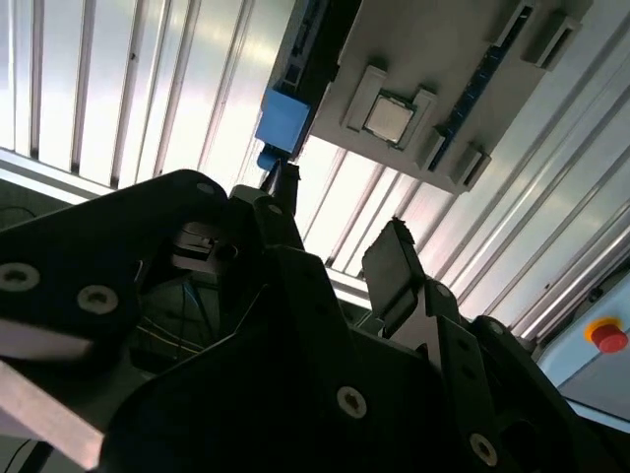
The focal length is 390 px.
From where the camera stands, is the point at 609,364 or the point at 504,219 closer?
the point at 504,219

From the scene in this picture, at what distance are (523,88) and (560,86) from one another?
34 mm

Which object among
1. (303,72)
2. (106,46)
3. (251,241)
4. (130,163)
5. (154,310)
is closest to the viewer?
(251,241)

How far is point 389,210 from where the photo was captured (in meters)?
0.399

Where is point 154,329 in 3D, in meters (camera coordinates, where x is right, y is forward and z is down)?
(-0.643, 1.572, 0.383)

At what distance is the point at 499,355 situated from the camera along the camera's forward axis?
105 mm

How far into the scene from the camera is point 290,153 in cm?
20.5

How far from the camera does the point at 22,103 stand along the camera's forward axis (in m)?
0.360

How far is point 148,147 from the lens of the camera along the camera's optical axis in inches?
14.82

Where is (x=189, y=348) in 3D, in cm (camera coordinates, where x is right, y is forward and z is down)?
(-51.0, 160.9, 46.9)

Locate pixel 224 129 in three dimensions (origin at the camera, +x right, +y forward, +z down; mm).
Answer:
(-82, 363, -98)

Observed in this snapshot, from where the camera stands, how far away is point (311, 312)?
7.8cm

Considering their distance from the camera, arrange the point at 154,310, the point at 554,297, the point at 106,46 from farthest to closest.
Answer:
1. the point at 154,310
2. the point at 554,297
3. the point at 106,46

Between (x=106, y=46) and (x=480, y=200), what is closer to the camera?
(x=106, y=46)

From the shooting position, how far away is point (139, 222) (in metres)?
0.084

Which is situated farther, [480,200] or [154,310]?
[154,310]

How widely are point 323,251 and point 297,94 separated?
254 mm

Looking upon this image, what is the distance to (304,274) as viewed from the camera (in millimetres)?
87

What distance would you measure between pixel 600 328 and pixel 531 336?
0.282 ft

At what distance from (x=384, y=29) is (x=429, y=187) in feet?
0.495

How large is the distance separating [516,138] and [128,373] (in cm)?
37.7

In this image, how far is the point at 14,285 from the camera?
60 millimetres

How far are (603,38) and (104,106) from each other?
16.88 inches
